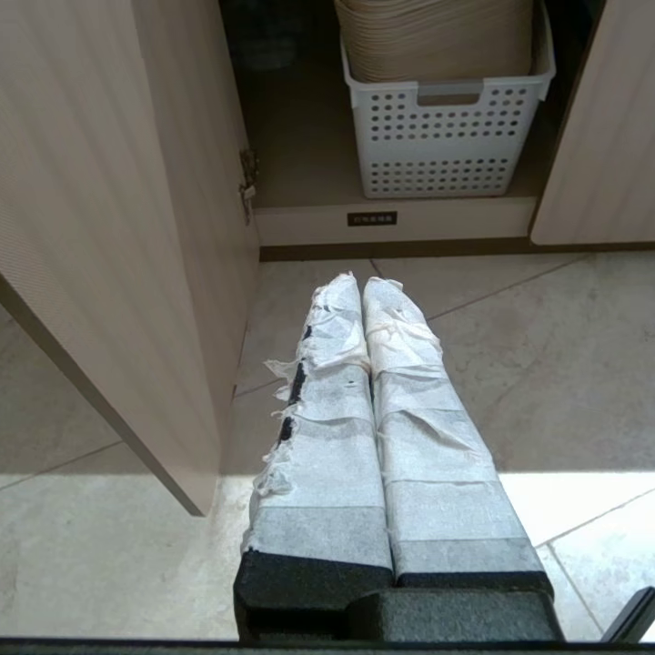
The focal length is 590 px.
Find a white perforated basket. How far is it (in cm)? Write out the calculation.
Position in the image: (438, 148)
Edges: (355, 127), (545, 94)
Apparent size = sqrt((545 - 355)^2 + (127 - 94)^2) = 193 px
True size ≈ 24.2 cm
Depth = focal length * true size / apparent size = 590 * 24.2 / 193 = 74.0 cm
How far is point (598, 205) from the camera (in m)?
0.798
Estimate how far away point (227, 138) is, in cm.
72.6
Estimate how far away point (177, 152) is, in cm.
54.4
